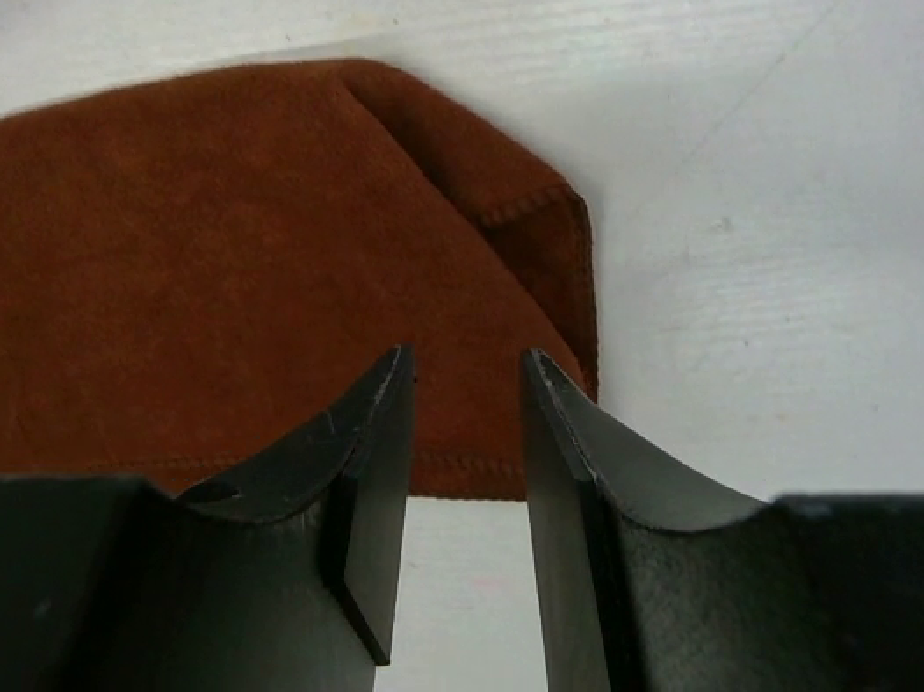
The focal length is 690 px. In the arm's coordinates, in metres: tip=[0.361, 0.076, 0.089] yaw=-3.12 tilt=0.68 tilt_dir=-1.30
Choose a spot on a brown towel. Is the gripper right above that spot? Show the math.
Brown towel: at (146, 274)
Spot straight below the gripper: (511, 289)
Gap right in the image ≈ -0.129 m
Gap up in the image ≈ -0.001 m
Image right, in the arm's axes = (cos(yaw), sin(yaw)) = (cos(-3.12), sin(-3.12)) = (-1.000, -0.022)
Image up, in the arm's axes = (-sin(yaw), cos(yaw)) = (0.022, -1.000)
Move = gap right × image right + gap up × image up = -0.129 × (-1.000, -0.022) + (-0.001) × (0.022, -1.000) = (0.129, 0.004) m
New position = tip + move = (0.361, 0.076) + (0.129, 0.004) = (0.490, 0.080) m
Length of the move = √(0.129² + 0.004²) = 0.129 m
Lined up (within 0.02 m)? 0.129 ≥ 0.02, so no
